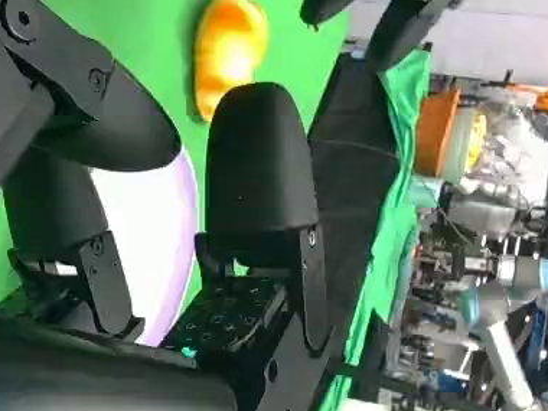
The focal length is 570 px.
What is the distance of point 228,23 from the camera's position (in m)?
0.444

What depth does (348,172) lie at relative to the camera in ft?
3.348

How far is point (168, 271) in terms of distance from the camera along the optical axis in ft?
1.427

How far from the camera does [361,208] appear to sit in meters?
1.009

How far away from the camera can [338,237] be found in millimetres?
1009

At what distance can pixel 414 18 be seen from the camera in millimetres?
291

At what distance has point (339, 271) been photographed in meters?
0.996
